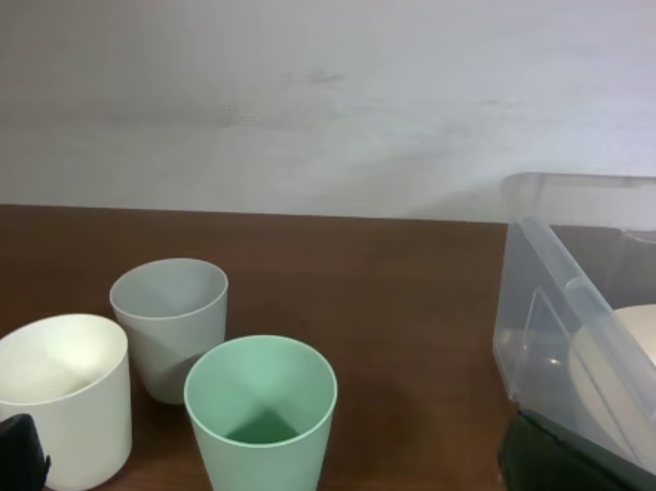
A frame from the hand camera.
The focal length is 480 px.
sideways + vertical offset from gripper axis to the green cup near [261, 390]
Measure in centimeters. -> 0.9 to the left / 12.0 down
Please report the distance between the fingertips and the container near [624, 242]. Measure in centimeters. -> 35.9
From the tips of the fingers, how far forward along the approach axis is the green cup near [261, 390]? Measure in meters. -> 0.155
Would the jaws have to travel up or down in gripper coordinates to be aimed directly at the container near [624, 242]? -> down
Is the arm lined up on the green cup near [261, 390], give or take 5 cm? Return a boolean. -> false
